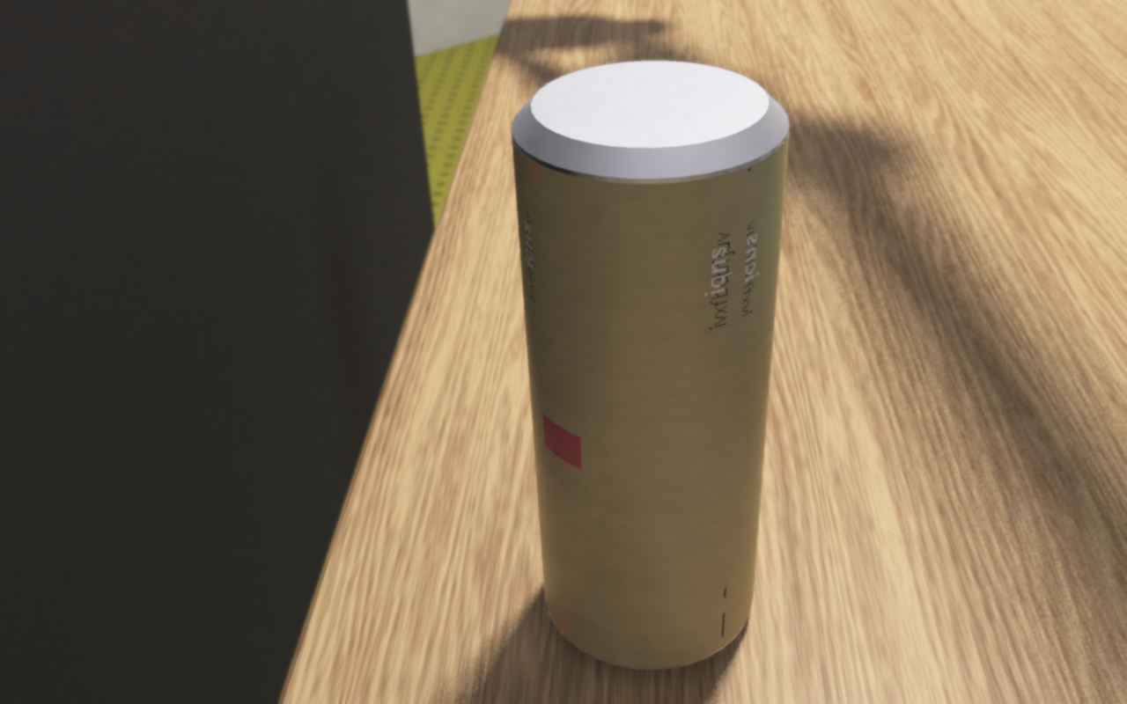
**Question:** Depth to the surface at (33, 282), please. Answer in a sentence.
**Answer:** The surface at (33, 282) sits about 37.7 cm away.

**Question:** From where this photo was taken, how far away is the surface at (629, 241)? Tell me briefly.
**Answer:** About 19.5 cm.

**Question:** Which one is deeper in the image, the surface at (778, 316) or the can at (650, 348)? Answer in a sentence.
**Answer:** The surface at (778, 316) is the farther one.

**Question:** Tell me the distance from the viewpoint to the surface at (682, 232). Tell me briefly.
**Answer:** Depth: 19.4 cm.

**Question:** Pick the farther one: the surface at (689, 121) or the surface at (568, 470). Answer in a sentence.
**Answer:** The surface at (568, 470) is the more distant one.

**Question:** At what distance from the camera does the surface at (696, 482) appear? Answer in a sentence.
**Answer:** That's 22.7 cm.

